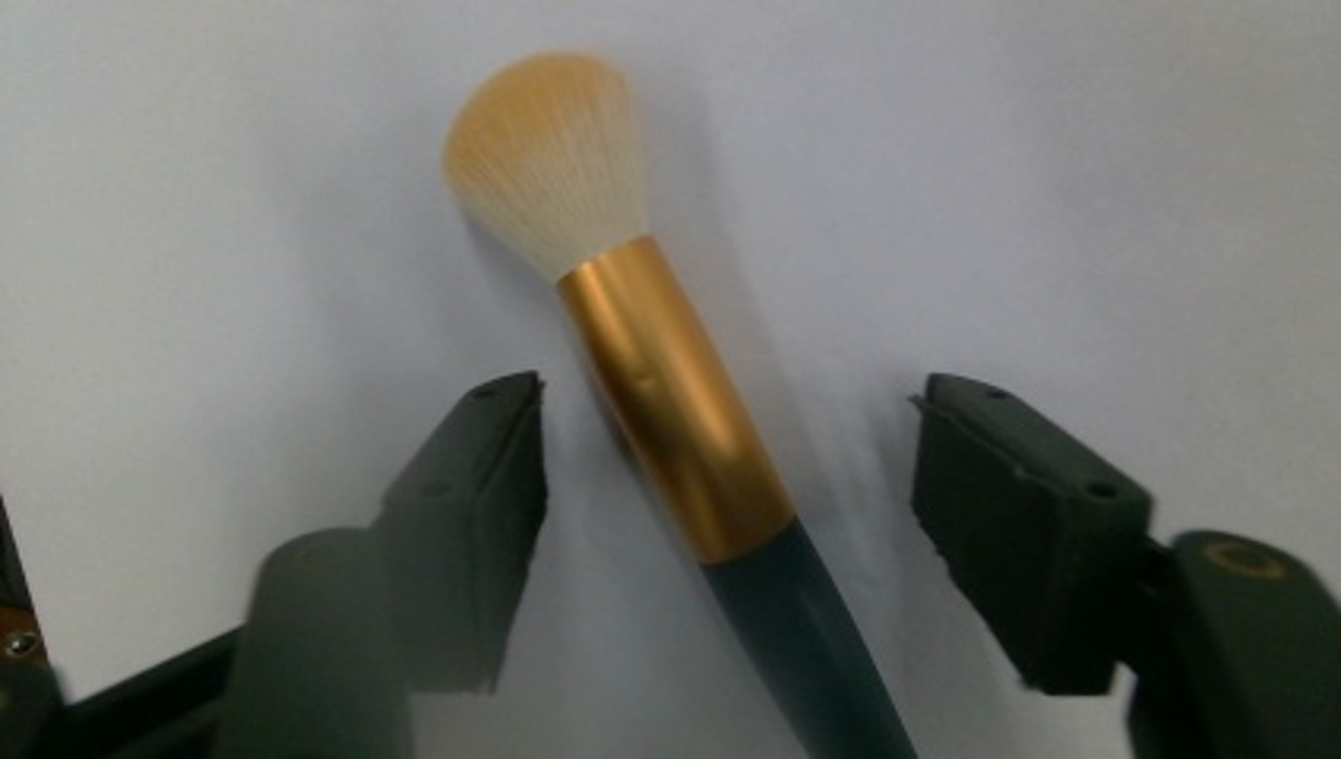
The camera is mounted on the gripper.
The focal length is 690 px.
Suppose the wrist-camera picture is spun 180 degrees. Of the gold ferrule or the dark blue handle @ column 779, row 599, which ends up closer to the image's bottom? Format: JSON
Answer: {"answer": "the gold ferrule"}
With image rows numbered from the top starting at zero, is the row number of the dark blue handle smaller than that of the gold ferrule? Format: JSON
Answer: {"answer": "no"}
